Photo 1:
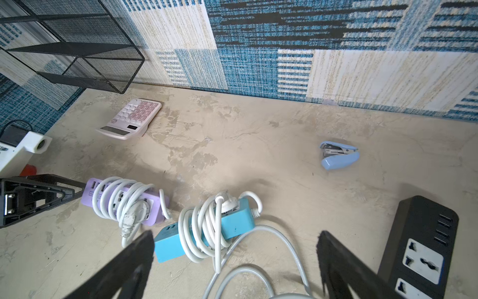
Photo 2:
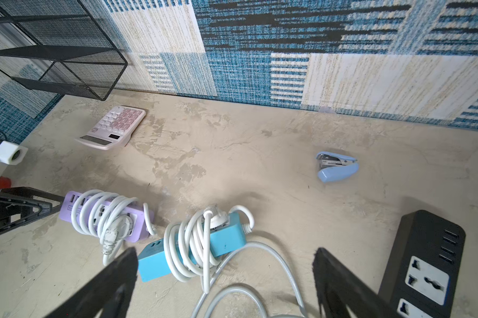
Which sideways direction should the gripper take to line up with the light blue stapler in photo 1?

Right.

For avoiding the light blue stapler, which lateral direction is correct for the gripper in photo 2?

Left.

